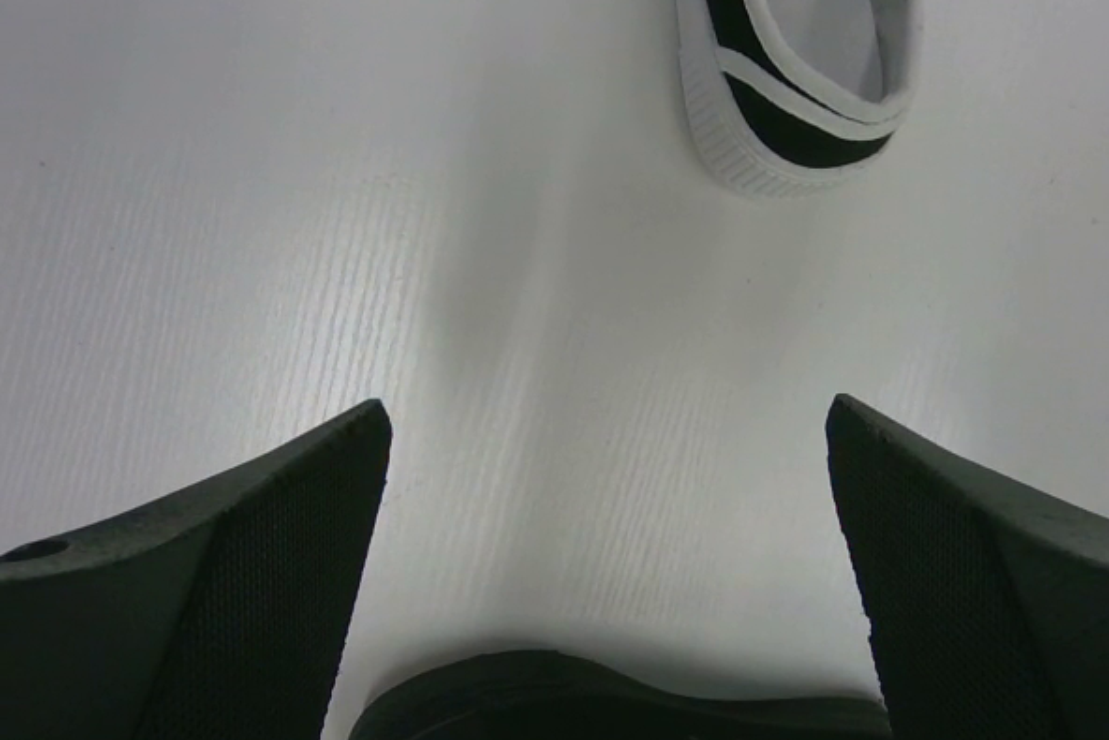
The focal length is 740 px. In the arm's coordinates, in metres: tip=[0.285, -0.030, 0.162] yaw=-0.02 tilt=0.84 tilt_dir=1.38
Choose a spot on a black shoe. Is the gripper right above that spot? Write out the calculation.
Black shoe: pixel (517, 710)
Where the gripper would land: (539, 350)
Offset right in the picture ≈ -0.013 m
Offset up in the picture ≈ -0.135 m
Picture right, in the arm's axes = (cos(yaw), sin(yaw)) = (cos(-0.02), sin(-0.02)) = (1.000, -0.020)
Picture up, in the arm's axes = (-sin(yaw), cos(yaw)) = (0.020, 1.000)
Move = offset right × picture right + offset up × picture up = -0.013 × (1.000, -0.020) + (-0.135) × (0.020, 1.000) = (-0.016, -0.135) m
Goal = tip + move = (0.285, -0.030) + (-0.016, -0.135) = (0.269, -0.165) m
Length of the move = √((-0.016)² + (-0.135)²) = 0.136 m
Lined up (within 0.02 m)? 0.136 ≥ 0.02, so no
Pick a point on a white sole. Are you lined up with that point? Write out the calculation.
White sole: pixel (742, 163)
Where the gripper would land: (539, 350)
Offset right in the picture ≈ 0.072 m
Offset up in the picture ≈ 0.070 m
Picture right, in the arm's axes = (cos(yaw), sin(yaw)) = (cos(-0.02), sin(-0.02)) = (1.000, -0.020)
Picture up, in the arm's axes = (-sin(yaw), cos(yaw)) = (0.020, 1.000)
Move = offset right × picture right + offset up × picture up = 0.072 × (1.000, -0.020) + 0.070 × (0.020, 1.000) = (0.073, 0.069) m
Goal = tip + move = (0.285, -0.030) + (0.073, 0.069) = (0.358, 0.039) m
Length of the move = √(0.073² + 0.069²) = 0.100 m
Lined up (within 0.02 m)? 0.100 ≥ 0.02, so no
